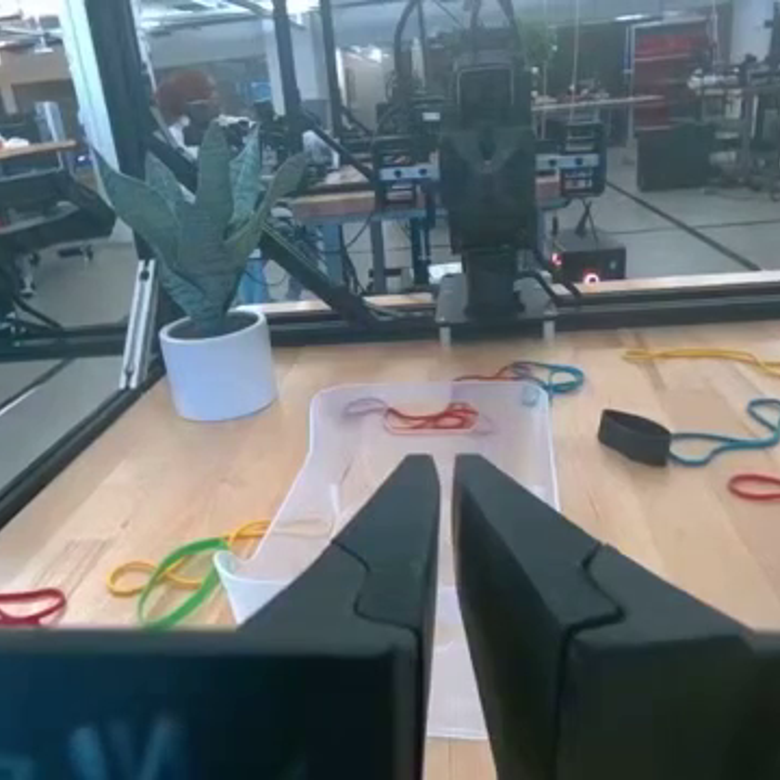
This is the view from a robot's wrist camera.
Prompt: Work out how far the gripper fingertips are from the bin at (419, 436). Round it.
Response: Around 17 inches.

